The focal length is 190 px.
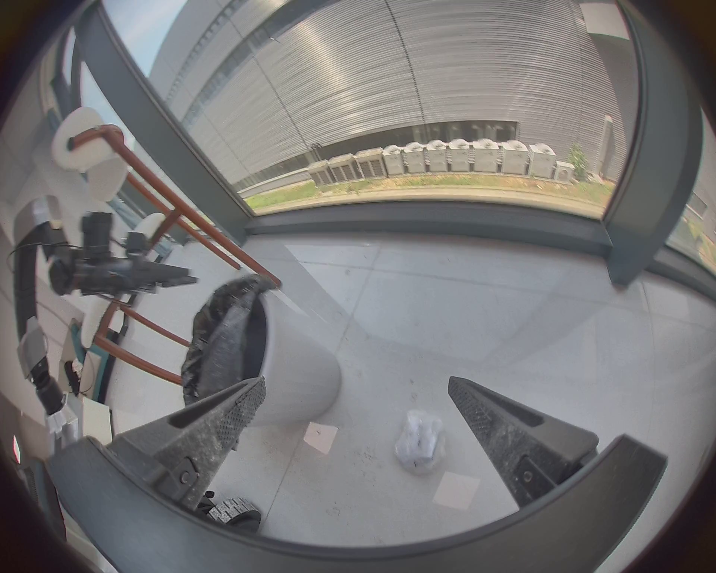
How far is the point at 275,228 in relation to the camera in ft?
2.69

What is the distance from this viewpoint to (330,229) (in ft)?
2.27

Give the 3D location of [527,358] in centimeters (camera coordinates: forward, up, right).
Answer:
(28.2, -13.7, 32.4)

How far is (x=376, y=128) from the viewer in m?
0.40

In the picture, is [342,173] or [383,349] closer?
[383,349]

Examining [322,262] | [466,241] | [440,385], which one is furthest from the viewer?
[322,262]

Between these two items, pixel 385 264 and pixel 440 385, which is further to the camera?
pixel 385 264

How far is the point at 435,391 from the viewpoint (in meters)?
0.32

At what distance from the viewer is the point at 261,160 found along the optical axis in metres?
0.60

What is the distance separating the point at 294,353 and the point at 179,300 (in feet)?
4.22

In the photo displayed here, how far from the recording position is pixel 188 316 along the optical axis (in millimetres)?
812

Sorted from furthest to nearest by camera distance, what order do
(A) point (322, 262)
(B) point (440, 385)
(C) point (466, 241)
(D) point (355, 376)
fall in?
(A) point (322, 262), (C) point (466, 241), (D) point (355, 376), (B) point (440, 385)

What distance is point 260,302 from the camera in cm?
26.0

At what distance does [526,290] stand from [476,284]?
0.387 ft

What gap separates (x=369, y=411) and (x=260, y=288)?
30.5 centimetres

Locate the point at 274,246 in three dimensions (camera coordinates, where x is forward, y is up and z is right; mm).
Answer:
(800, 175, -364)

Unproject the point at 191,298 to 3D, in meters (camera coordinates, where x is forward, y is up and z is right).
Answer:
(0.900, -0.067, -0.958)

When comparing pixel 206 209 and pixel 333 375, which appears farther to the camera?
pixel 206 209

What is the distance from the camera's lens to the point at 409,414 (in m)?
0.31

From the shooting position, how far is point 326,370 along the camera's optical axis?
1.103 ft

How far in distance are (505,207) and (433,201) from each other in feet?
0.66

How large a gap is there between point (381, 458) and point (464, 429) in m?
0.16

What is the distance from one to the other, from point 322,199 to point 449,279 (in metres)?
0.54
